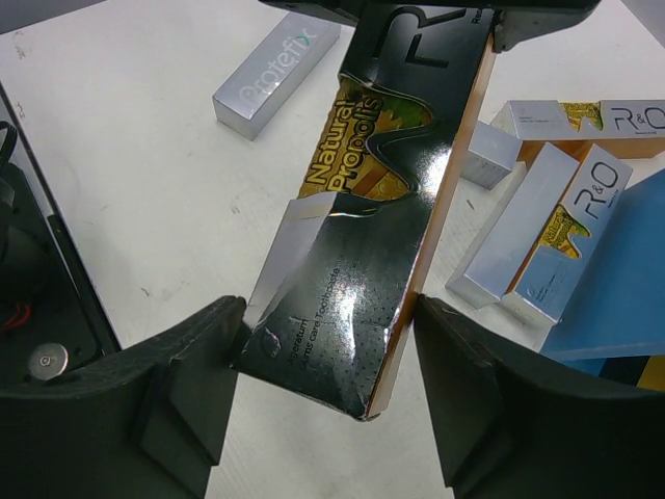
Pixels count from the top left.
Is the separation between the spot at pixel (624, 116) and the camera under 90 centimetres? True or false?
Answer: True.
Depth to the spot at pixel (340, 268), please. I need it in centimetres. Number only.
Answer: 12.2
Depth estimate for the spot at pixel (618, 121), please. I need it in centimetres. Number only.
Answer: 41.0
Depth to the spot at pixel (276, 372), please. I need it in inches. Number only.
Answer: 4.7
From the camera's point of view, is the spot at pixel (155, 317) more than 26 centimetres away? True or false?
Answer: True.
